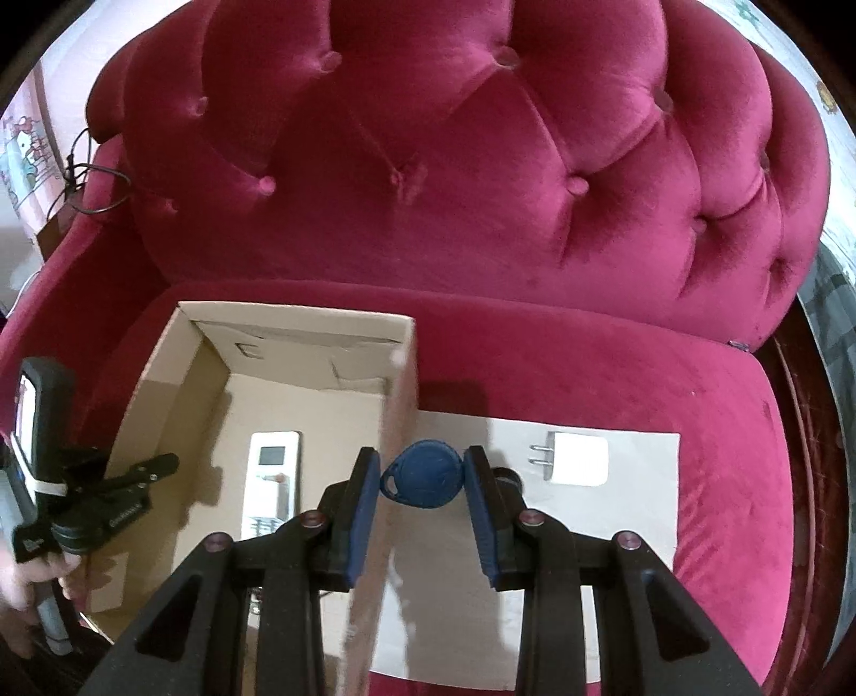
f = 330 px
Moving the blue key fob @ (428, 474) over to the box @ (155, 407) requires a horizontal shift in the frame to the left.
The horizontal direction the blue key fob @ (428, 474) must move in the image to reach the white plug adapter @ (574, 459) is right.
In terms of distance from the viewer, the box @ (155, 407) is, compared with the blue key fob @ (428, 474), farther.
